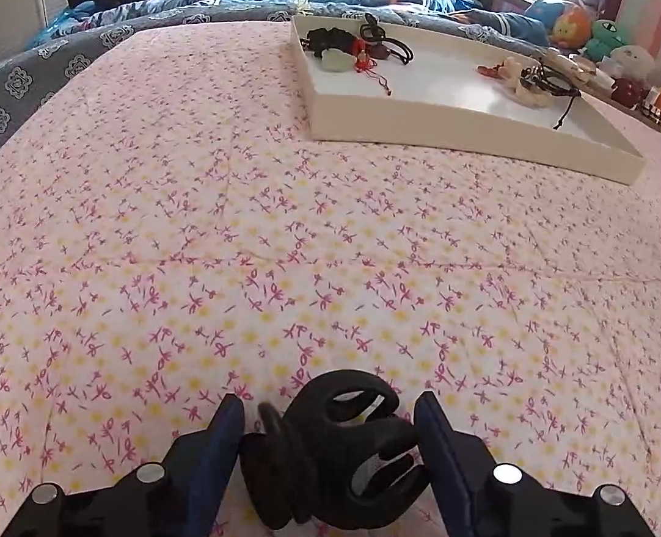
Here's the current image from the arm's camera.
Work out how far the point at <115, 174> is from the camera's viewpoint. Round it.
about 0.20 meters

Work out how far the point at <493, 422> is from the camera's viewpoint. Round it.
about 0.13 meters

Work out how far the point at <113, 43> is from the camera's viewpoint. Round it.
about 0.61 meters

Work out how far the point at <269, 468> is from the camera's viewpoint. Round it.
about 0.09 meters

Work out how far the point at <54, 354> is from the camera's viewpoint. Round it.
about 0.13 meters

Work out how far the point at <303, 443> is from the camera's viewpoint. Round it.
about 0.10 meters

